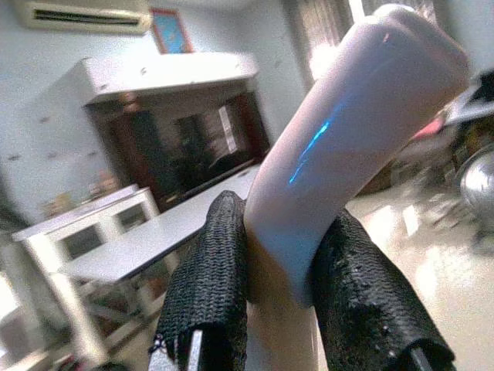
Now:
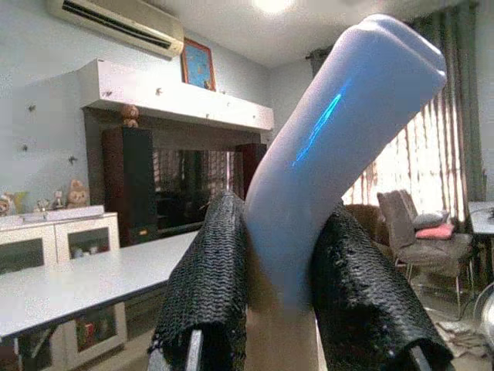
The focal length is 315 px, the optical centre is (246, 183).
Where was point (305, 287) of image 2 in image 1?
on the gripper
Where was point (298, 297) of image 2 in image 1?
moved
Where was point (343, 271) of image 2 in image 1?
on the gripper
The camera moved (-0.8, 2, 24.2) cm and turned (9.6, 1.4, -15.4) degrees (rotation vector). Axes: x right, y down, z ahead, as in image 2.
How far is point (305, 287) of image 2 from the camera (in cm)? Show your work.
In image 1: it moves with the camera, so can't triangulate
Depth by eye ≈ 8.0 cm
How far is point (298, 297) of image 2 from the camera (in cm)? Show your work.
In image 1: it moved, so can't triangulate
Depth by eye ≈ 8.0 cm
